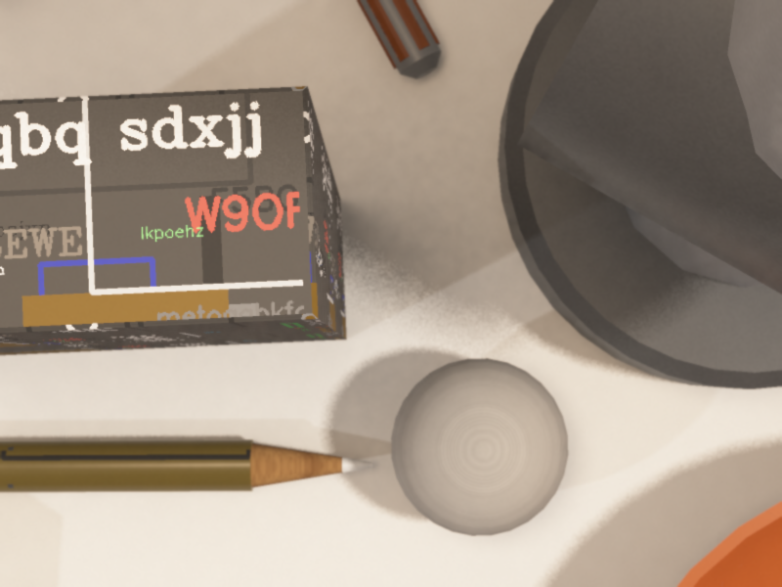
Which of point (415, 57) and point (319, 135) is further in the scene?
point (415, 57)

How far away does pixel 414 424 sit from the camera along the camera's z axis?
417 millimetres

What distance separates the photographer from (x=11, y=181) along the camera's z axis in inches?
10.74

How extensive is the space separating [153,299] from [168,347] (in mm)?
180

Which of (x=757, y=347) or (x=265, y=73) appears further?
(x=265, y=73)

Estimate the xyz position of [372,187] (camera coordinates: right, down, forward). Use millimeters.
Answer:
(-5, -27, 454)

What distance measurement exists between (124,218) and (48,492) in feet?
0.637

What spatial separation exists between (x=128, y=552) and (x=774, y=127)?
0.807ft

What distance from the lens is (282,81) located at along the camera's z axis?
0.455m

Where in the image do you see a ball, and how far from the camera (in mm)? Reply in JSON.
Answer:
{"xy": [479, 446], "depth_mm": 408}

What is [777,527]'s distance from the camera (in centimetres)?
42.0

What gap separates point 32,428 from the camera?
45.1 cm

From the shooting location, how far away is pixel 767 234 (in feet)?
0.933

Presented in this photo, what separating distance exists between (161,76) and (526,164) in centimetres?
10.1

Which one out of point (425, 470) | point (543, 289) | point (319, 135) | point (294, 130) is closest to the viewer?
point (294, 130)

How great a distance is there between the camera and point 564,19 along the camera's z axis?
421mm

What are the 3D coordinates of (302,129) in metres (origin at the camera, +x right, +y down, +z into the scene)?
(-0.014, -0.025, 0.273)

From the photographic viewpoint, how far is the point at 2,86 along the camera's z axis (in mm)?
455
